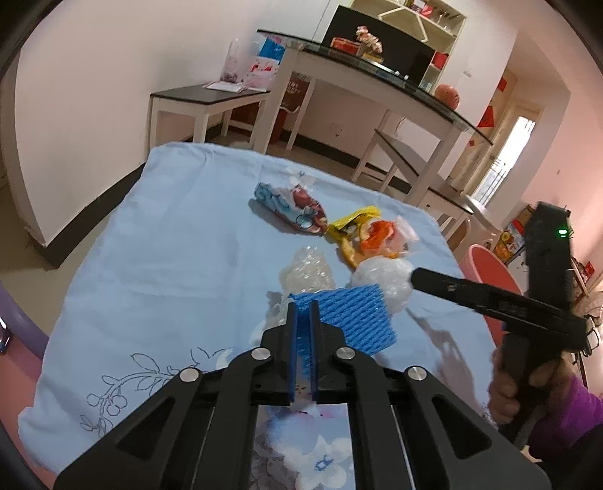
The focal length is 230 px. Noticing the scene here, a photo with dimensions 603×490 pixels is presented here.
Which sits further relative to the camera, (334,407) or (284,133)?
(284,133)

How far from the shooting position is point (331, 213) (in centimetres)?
33.0

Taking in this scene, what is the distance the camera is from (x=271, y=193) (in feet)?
0.891

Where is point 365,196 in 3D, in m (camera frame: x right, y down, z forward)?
(0.109, -0.088, 0.384)

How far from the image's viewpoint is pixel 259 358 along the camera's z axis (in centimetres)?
7.0

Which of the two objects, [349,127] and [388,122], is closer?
[388,122]

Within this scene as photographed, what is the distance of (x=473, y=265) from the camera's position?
1.027ft

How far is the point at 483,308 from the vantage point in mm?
116

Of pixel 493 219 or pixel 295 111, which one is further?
pixel 295 111

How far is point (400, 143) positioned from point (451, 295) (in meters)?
1.592

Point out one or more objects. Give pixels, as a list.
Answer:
- bright doorway [505, 150]

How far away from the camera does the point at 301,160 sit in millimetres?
1668

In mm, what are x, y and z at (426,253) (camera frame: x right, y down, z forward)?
(207, 9, 350)

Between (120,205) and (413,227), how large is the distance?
17.61 inches

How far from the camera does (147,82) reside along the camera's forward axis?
603 millimetres

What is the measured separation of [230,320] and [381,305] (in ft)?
0.385

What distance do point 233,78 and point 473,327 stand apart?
1.729m

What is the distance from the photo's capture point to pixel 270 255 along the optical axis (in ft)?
0.774
